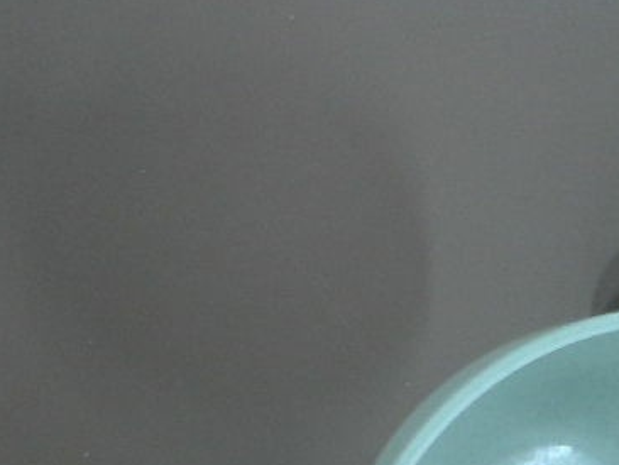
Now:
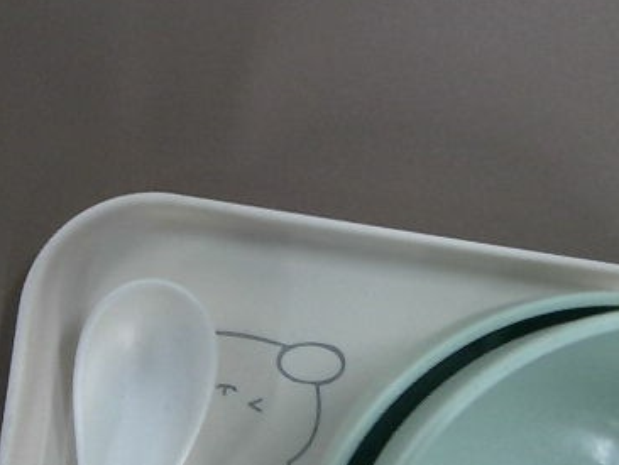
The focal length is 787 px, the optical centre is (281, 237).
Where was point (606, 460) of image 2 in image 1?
out of view
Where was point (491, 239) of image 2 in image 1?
out of view
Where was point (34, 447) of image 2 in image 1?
out of view
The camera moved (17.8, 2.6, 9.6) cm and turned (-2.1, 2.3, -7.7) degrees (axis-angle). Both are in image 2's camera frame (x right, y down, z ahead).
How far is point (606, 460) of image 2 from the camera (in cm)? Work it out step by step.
In image 1: out of view, so can't triangulate
Depth by eye ≈ 20.7 cm
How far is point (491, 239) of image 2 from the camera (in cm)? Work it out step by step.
In image 1: out of view, so can't triangulate
Depth by eye ≈ 22.9 cm
